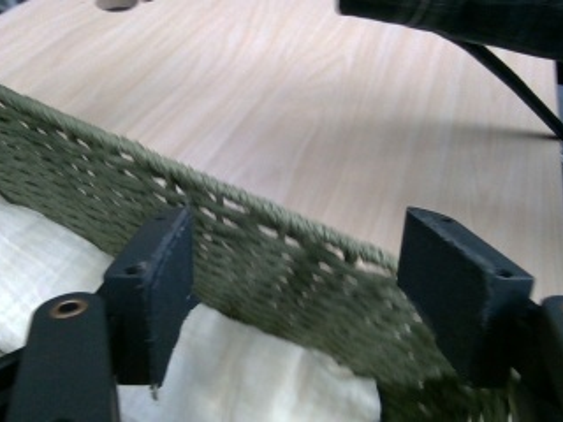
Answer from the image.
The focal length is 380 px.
Query: What's the camera's distance to the surface at (277, 159)?
Result: Estimated at 328 millimetres.
Query: how far is it the surface at (333, 143) to the surface at (277, 159)
Result: roughly 57 millimetres
Query: Which is closer to where the photo was taken from, the surface at (546, 313) or the surface at (333, 143)?
Result: The surface at (546, 313) is nearer.
Query: Ranking the surface at (118, 76) and the surface at (233, 236) by distance from the camera, which comes out farther?
Result: The surface at (118, 76) is the farther one.
Query: Guess how far the surface at (141, 60) is from the lens.
Result: It's about 387 millimetres away.
